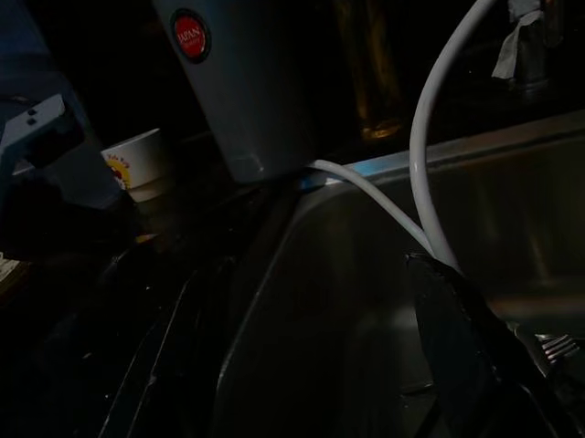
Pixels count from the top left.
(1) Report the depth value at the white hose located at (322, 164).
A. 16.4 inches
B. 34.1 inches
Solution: A
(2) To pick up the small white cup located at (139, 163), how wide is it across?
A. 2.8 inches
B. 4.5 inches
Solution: A
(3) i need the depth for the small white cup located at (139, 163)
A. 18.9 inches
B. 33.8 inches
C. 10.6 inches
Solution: A
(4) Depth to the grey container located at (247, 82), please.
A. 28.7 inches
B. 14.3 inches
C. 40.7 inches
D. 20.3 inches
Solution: B
